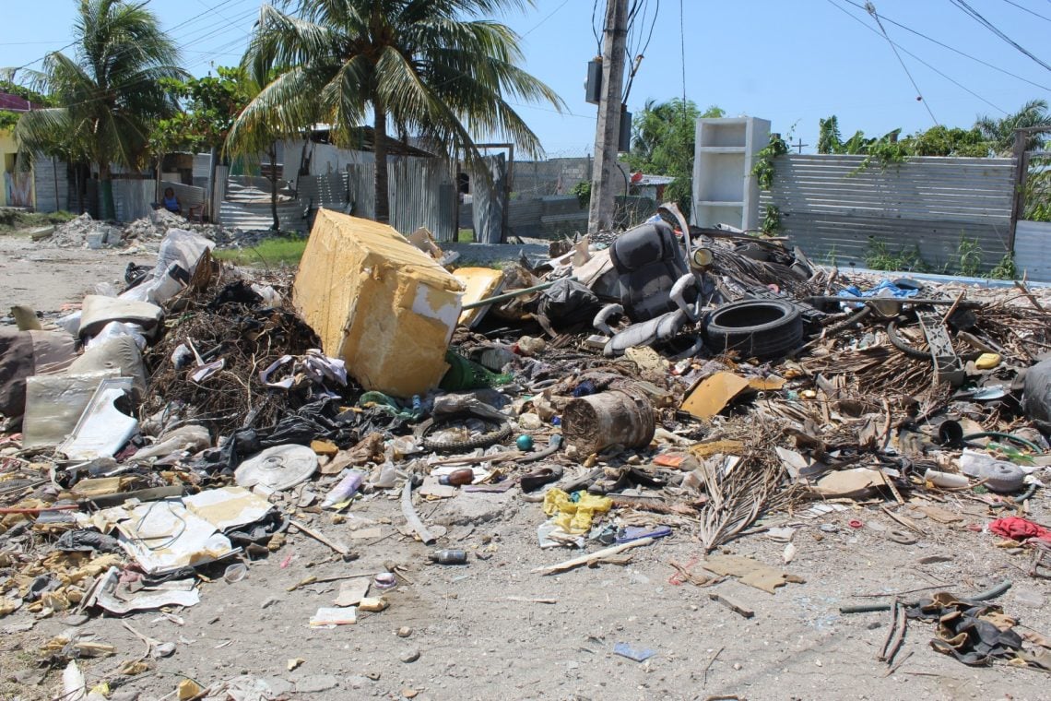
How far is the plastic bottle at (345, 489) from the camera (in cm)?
502.3
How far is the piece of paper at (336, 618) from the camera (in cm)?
364.3
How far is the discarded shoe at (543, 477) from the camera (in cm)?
502.3
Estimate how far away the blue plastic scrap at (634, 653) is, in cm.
329.9
